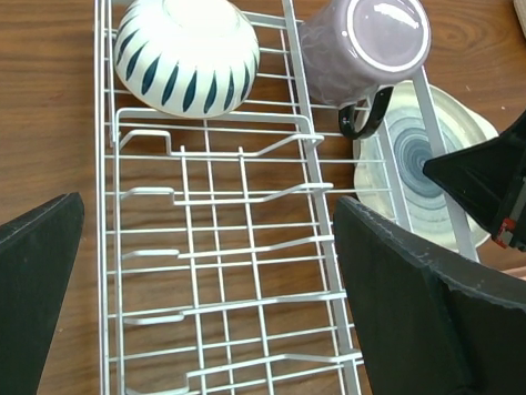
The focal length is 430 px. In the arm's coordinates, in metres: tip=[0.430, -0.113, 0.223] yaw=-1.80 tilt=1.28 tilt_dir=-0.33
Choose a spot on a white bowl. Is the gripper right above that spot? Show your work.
White bowl: pixel (186, 52)
Going straight down, the gripper lands at: (126, 271)
Error right in the image ≈ 0.013 m
Error up in the image ≈ 0.126 m
Image right, in the arm's axes = (cos(yaw), sin(yaw)) = (cos(-1.80), sin(-1.80)) = (-0.227, -0.974)
Image up, in the arm's axes = (-sin(yaw), cos(yaw)) = (0.974, -0.227)
Move = error right · image right + error up · image up = 0.013 · (-0.227, -0.974) + 0.126 · (0.974, -0.227) = (0.120, -0.041) m
Target = tip + move = (0.430, -0.113) + (0.120, -0.041) = (0.550, -0.154) m
Length of the move = √(0.120² + (-0.041)²) = 0.127 m
Lined up (within 0.02 m)? 0.127 ≥ 0.02, so no
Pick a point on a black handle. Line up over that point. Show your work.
Black handle: pixel (382, 98)
Going straight down, the gripper lands at: (126, 271)
Error right in the image ≈ 0.178 m
Error up in the image ≈ 0.130 m
Image right, in the arm's axes = (cos(yaw), sin(yaw)) = (cos(-1.80), sin(-1.80)) = (-0.227, -0.974)
Image up, in the arm's axes = (-sin(yaw), cos(yaw)) = (0.974, -0.227)
Move = error right · image right + error up · image up = 0.178 · (-0.227, -0.974) + 0.130 · (0.974, -0.227) = (0.086, -0.203) m
Target = tip + move = (0.430, -0.113) + (0.086, -0.203) = (0.516, -0.316) m
Length of the move = √(0.086² + (-0.203)²) = 0.220 m
Lined up to begin with (within 0.02 m)? 0.220 ≥ 0.02, so no
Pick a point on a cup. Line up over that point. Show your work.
Cup: pixel (364, 44)
Going straight down, the gripper lands at: (126, 271)
Error right in the image ≈ 0.140 m
Error up in the image ≈ 0.151 m
Image right, in the arm's axes = (cos(yaw), sin(yaw)) = (cos(-1.80), sin(-1.80)) = (-0.227, -0.974)
Image up, in the arm's axes = (-sin(yaw), cos(yaw)) = (0.974, -0.227)
Move = error right · image right + error up · image up = 0.140 · (-0.227, -0.974) + 0.151 · (0.974, -0.227) = (0.115, -0.171) m
Target = tip + move = (0.430, -0.113) + (0.115, -0.171) = (0.545, -0.284) m
Length of the move = √(0.115² + (-0.171)²) = 0.206 m
Lined up to begin with (within 0.02 m)? 0.206 ≥ 0.02, so no
